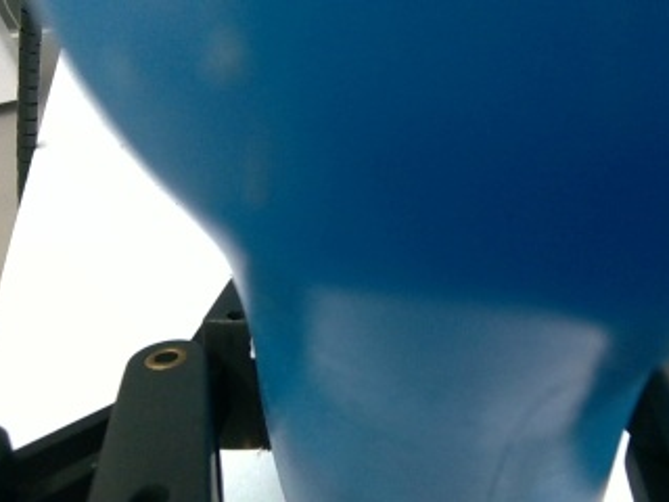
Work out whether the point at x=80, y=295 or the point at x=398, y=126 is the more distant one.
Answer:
The point at x=80, y=295
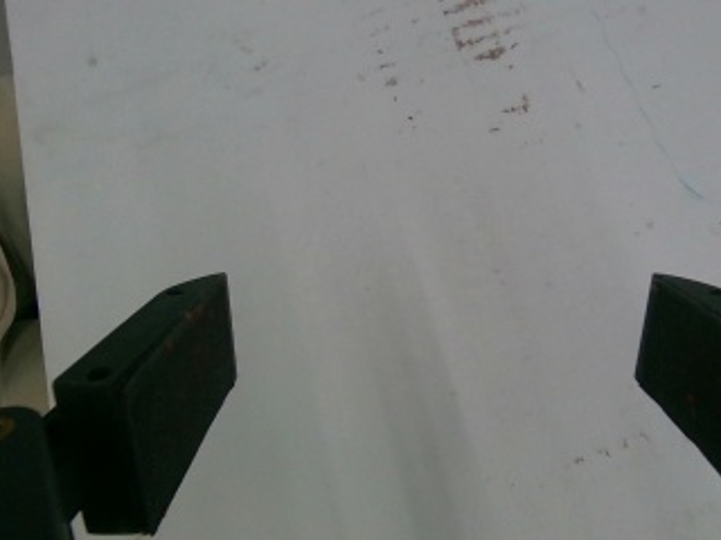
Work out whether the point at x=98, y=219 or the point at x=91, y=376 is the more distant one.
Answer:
The point at x=98, y=219
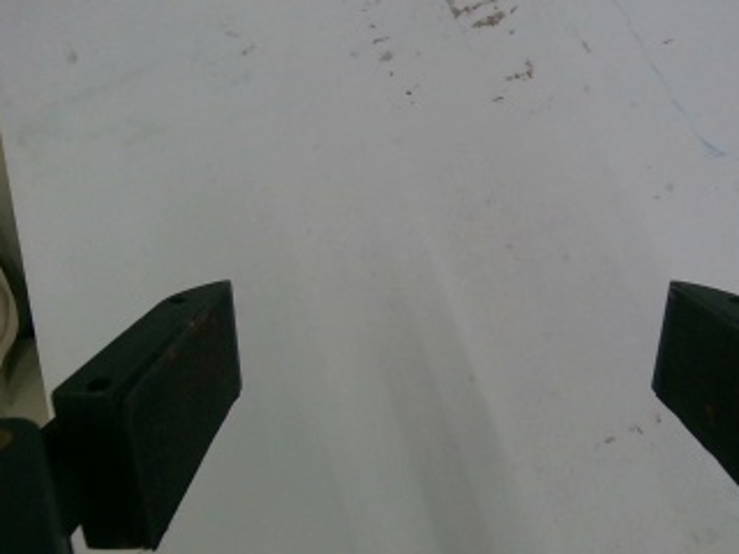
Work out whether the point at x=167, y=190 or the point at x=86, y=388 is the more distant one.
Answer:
The point at x=167, y=190
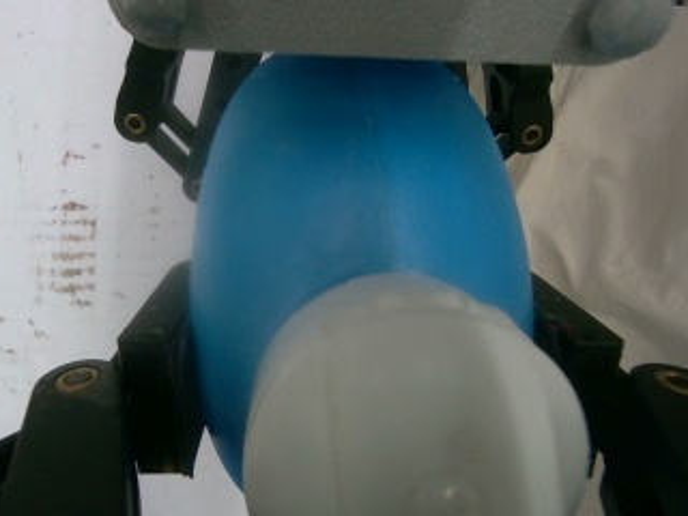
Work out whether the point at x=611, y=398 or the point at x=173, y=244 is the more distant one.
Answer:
The point at x=173, y=244
